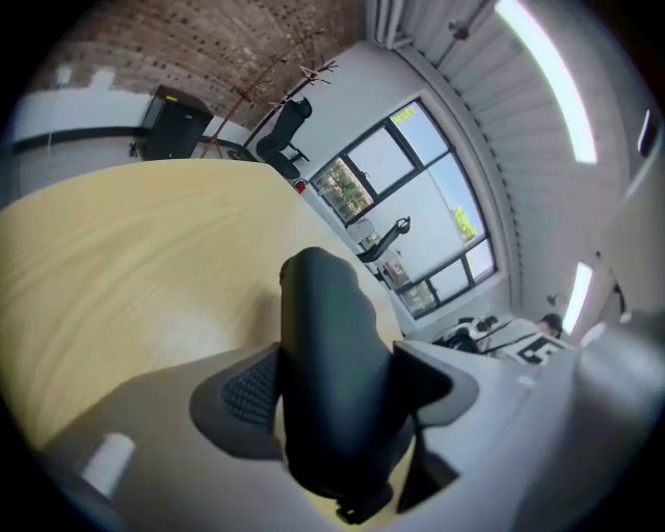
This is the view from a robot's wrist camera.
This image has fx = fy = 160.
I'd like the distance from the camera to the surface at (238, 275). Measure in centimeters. 11.5 cm
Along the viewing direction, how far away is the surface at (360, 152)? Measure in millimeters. 1900 mm
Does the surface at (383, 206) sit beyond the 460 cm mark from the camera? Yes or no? No
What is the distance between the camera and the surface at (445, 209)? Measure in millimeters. 2071 mm
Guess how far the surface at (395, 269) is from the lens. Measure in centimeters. 253.6 cm
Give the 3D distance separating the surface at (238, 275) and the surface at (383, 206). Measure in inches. 93.3 in
